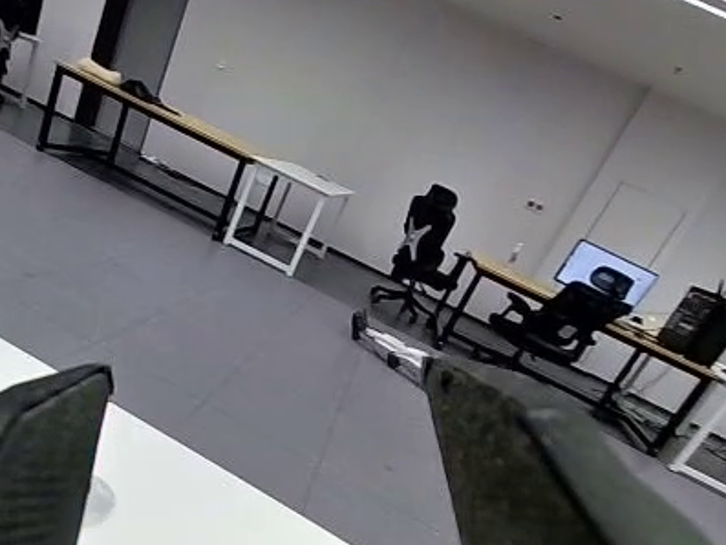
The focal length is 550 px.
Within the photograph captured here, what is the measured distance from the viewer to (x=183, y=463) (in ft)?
1.473

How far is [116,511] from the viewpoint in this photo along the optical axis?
376 mm

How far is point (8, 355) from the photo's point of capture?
0.471 metres

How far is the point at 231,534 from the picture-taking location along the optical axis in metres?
0.406

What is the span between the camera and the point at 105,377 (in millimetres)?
91

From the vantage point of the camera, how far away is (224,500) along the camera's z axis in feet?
1.420

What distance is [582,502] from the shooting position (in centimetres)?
6.0

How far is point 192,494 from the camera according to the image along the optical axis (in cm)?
42.2
